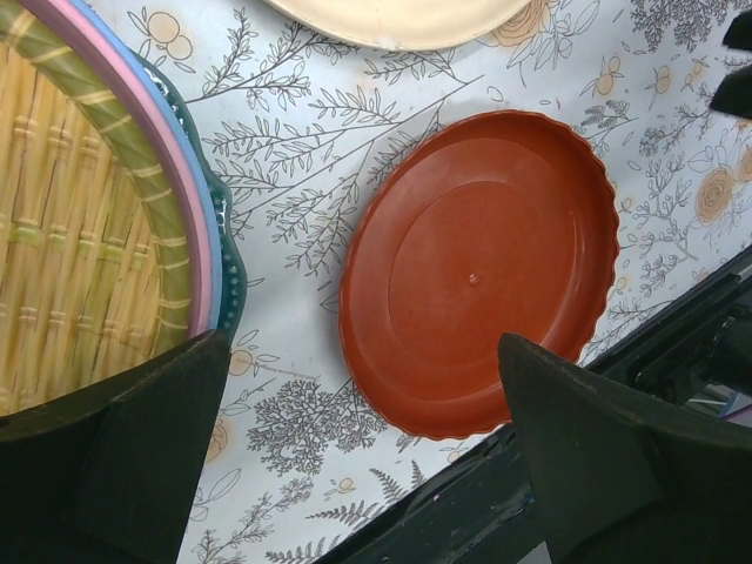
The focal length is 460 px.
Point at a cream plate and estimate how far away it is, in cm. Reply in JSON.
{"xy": [388, 24], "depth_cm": 18.0}
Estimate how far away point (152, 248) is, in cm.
14.3
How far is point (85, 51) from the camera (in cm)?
11.5
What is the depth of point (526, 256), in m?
0.26
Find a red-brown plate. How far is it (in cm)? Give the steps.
Location: (484, 240)
Opposite edges: (361, 389), (594, 156)
Size in pixels = √((594 − 361)² + (389 − 156)²) = 330 px
Physical size ≈ 16.9 cm
Distance from the camera = focal length × physical size ÷ size in pixels = 460 × 16.9 ÷ 330 = 23.6 cm
